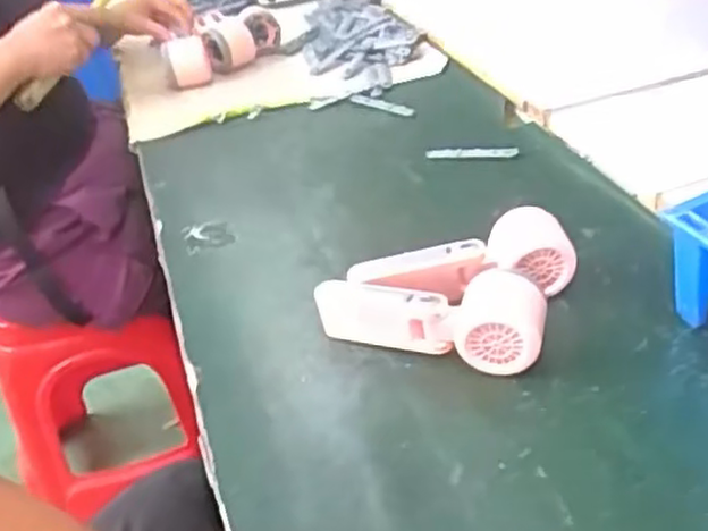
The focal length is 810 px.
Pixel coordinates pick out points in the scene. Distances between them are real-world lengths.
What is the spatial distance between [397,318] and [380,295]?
21 mm

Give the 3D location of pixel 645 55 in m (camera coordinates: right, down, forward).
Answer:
(0.466, -0.336, 1.284)

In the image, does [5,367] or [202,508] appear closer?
[202,508]

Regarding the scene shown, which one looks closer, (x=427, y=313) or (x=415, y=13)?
(x=427, y=313)

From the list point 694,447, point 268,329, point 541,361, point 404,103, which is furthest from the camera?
point 404,103

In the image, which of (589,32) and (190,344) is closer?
(190,344)

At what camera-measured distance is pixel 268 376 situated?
601 millimetres

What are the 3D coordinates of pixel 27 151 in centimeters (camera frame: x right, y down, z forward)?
(-40.6, -14.1, 108.7)

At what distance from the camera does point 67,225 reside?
115.0 centimetres

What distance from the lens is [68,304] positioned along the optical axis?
1189 millimetres

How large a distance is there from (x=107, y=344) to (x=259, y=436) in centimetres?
81.8

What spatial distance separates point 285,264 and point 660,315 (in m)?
0.32

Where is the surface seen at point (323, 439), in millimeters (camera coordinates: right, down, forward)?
(-19, 113, 526)

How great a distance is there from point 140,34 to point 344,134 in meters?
0.45

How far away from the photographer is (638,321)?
576mm

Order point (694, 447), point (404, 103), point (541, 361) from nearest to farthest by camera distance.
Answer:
point (694, 447), point (541, 361), point (404, 103)

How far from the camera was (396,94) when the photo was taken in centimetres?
104.2

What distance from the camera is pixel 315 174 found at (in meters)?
0.87

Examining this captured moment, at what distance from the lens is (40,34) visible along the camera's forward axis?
1.06m

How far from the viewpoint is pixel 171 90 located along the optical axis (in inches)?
44.67

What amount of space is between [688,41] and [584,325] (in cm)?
80.9

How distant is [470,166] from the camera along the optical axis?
0.84 meters

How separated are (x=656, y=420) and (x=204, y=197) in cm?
50.9
